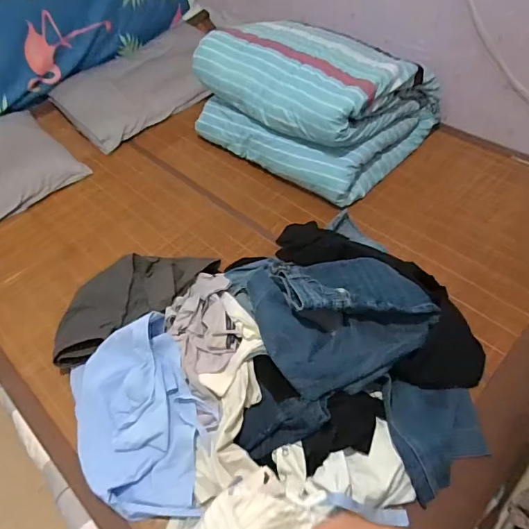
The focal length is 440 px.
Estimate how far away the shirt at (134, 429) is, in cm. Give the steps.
Endpoints: (145, 315), (145, 519)
Actual size ≈ 41.0 cm
Size in pixels = 519 - 315 = 204 px
Distance = focal length × actual size / size in pixels = 440 × 41.0 / 204 = 88.4 cm
